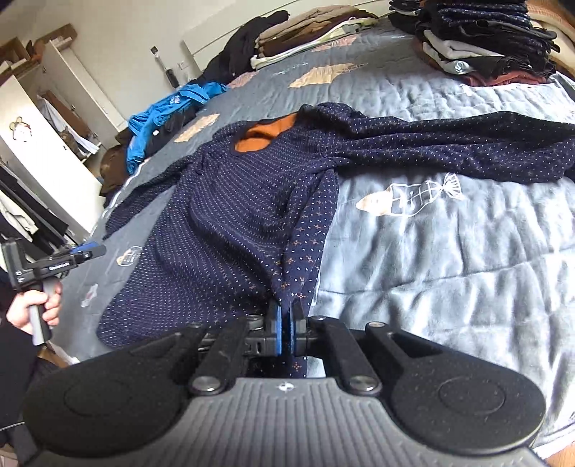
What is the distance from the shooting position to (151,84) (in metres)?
1.84

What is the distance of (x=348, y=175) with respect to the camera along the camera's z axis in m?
0.35

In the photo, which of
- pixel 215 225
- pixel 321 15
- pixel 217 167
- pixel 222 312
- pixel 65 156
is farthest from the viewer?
pixel 65 156

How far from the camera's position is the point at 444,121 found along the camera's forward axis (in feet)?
0.89

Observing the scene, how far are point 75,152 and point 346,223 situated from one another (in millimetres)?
2493

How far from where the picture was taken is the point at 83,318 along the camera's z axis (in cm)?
46.2

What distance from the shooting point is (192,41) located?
1.47 meters

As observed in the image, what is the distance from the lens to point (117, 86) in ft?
6.04

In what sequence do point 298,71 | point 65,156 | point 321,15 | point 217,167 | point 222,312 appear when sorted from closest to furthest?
point 222,312
point 217,167
point 298,71
point 321,15
point 65,156

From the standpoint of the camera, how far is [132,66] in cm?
168.4

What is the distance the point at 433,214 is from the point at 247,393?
0.853ft

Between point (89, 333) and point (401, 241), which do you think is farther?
point (89, 333)

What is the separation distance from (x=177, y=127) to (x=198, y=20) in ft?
3.80

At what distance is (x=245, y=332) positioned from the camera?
0.09 meters

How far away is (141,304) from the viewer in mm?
361

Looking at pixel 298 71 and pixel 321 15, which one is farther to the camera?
pixel 321 15

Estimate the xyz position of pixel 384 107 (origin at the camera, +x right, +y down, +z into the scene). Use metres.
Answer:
(0.184, -0.248, 0.424)

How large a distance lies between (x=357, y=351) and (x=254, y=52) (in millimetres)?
1551

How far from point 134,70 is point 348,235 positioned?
2.51m

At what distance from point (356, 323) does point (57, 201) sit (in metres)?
2.26

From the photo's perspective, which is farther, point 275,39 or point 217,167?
point 275,39

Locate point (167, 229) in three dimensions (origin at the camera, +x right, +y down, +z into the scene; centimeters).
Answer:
(-22.2, -2.4, 47.0)

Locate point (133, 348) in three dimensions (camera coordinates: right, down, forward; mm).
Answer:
(-44, 31, 64)
